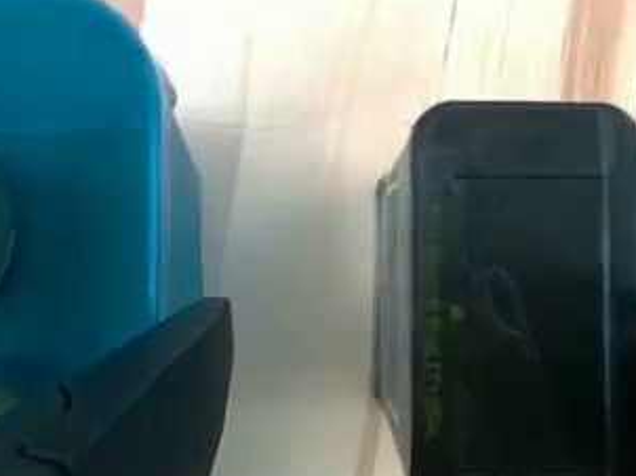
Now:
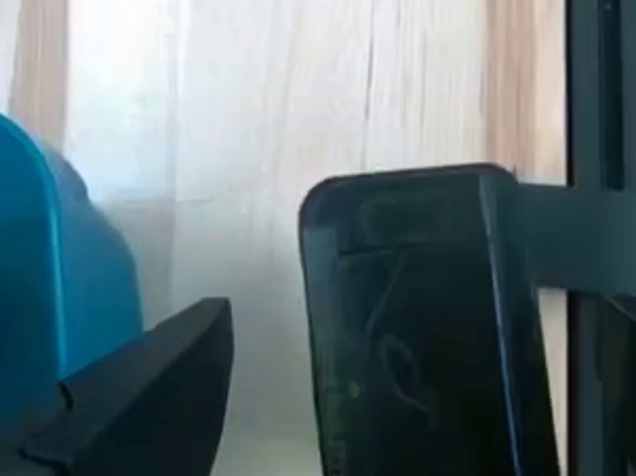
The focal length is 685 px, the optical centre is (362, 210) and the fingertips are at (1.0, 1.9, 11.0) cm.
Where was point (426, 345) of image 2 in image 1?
[529, 279]
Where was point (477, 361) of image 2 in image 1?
[577, 301]
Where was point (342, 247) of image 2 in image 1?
[456, 170]
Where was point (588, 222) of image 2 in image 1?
out of view
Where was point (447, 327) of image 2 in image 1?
[552, 264]
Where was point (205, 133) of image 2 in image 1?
[279, 62]
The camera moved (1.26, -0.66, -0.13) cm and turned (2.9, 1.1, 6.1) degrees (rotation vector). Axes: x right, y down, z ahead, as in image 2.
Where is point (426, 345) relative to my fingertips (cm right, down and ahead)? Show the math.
In image 1: (529, 279)
Lens distortion: small
Corrected for the turn = (529, 279) rotated by (-2.9, -1.1, -6.1) degrees = (524, 296)
Shift in x = 524 - 426 = 98 px
Pixels from centre = 524 - 362 = 162 px
Depth = (focal length · move right - pixels from centre · move ahead) / shift = (685 · 1.26 - 162 · (-0.13)) / 98 = (863.1 - (-21.06)) / 98 = 884.16 / 98 = 9.0 cm
Right of the camera = (x - centre x) · depth / focal length = (426 - 362) · 9.0 / 685 = 0.8 cm
Down from the camera = (y - centre y) · depth / focal length = (345 - 210) · 9.0 / 685 = 1.8 cm
From the fingertips = (right, down, depth) - fingertips = (0.8, 1.8, 9.0) - (1.0, 1.9, 11.0) = (-0.2, -0.1, -2.0) cm
Between the fingers? yes
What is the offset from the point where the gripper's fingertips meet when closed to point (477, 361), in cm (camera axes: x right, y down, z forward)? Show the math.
In image 1: (577, 301)
Lens distortion: small
Corrected for the turn = (577, 301) rotated by (-2.9, -1.1, -6.1) degrees = (574, 313)
Shift in x = 574 - 477 = 97 px
Pixels from centre = 574 - 362 = 212 px
Depth = (focal length · move right - pixels from centre · move ahead) / shift = (685 · 1.26 - 212 · (-0.13)) / 97 = (863.1 - (-27.56)) / 97 = 890.66 / 97 = 9.2 cm
Right of the camera = (x - centre x) · depth / focal length = (477 - 362) · 9.2 / 685 = 1.5 cm
Down from the camera = (y - centre y) · depth / focal length = (361 - 210) · 9.2 / 685 = 2.0 cm
From the fingertips = (right, down, depth) - fingertips = (1.5, 2.0, 9.2) - (1.0, 1.9, 11.0) = (0.5, 0.1, -1.8) cm
Between the fingers? yes
